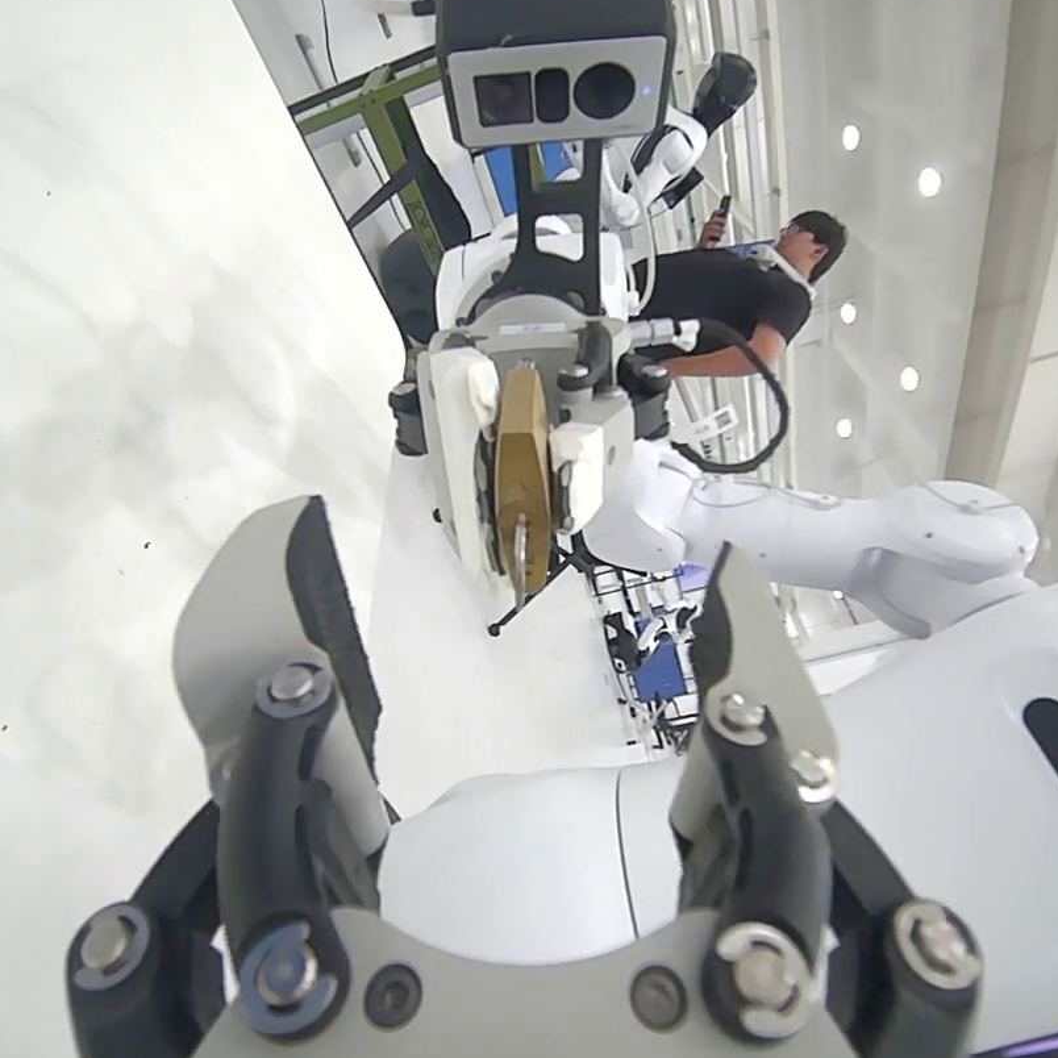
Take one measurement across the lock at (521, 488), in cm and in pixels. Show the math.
True span ≈ 5.4 cm
Endpoints: (517, 367), (526, 594)
Apparent span = √((526 - 517)² + (594 - 367)²) = 227 px
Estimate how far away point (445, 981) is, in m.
0.059
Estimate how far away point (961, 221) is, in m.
4.076
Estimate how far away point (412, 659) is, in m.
2.071
